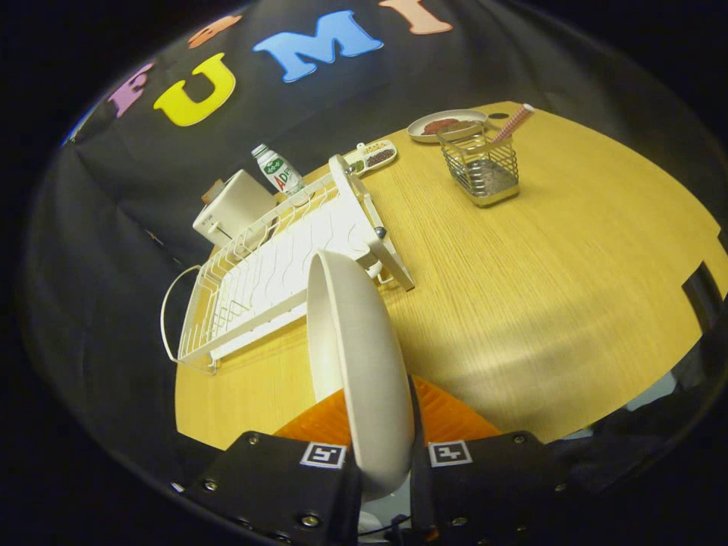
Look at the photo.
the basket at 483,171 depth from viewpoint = 9.1 inches.
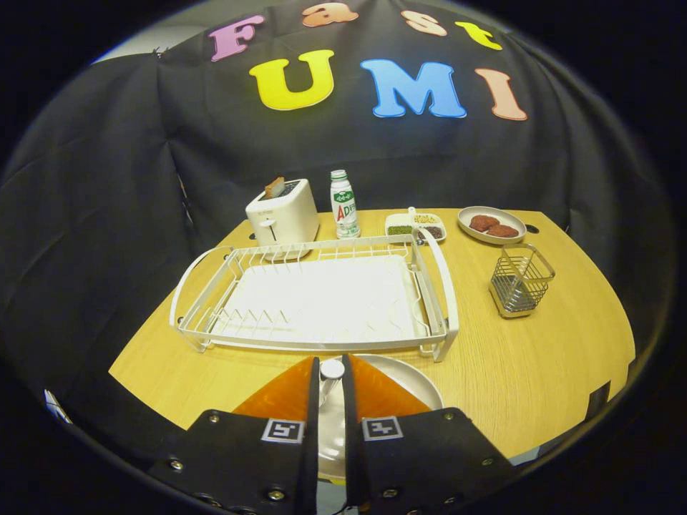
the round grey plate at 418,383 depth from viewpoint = 8.5 inches.
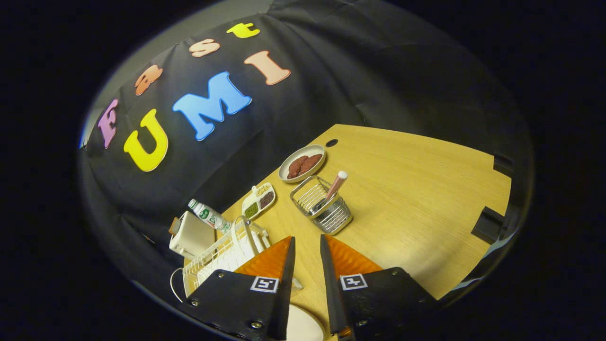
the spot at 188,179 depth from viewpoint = 24.3 inches.
